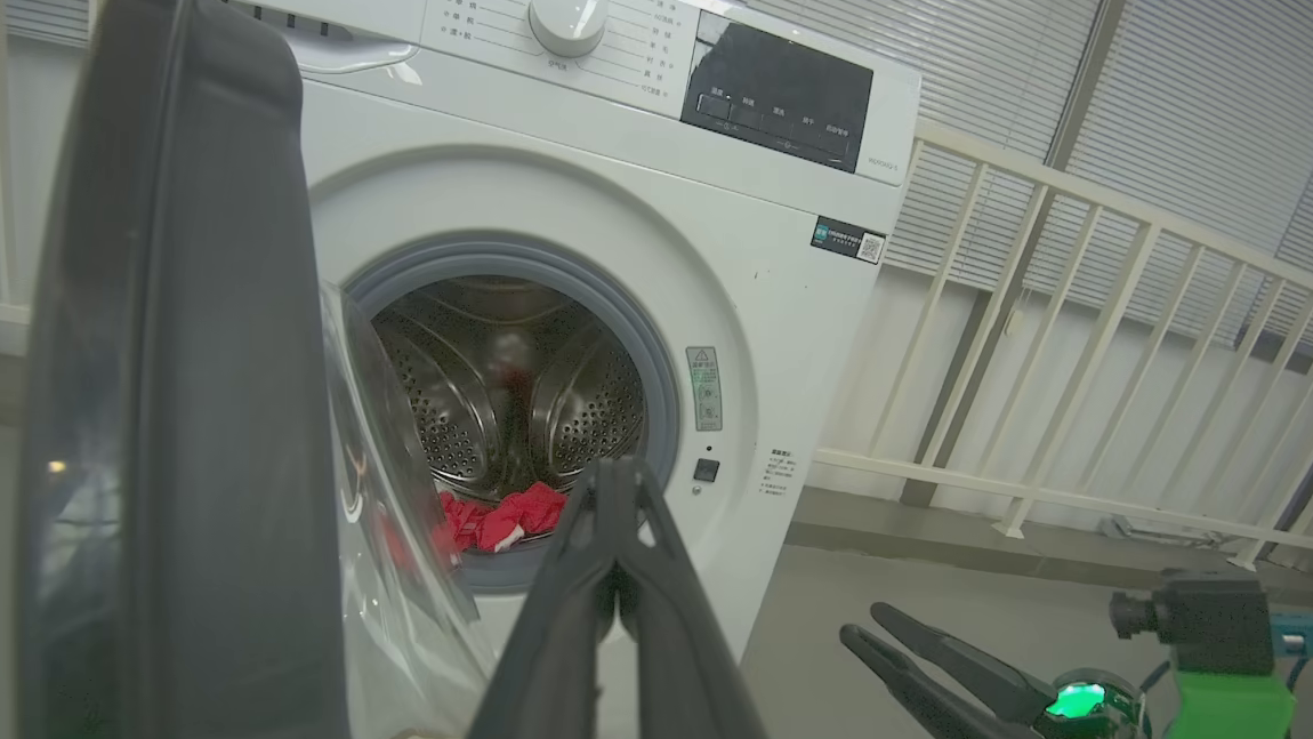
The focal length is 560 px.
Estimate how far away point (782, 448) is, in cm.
51.8
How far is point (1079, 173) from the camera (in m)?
1.45
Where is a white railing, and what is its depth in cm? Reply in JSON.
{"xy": [1210, 514], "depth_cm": 189.2}
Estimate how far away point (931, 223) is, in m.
1.46
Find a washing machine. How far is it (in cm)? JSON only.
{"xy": [606, 154], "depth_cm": 41.6}
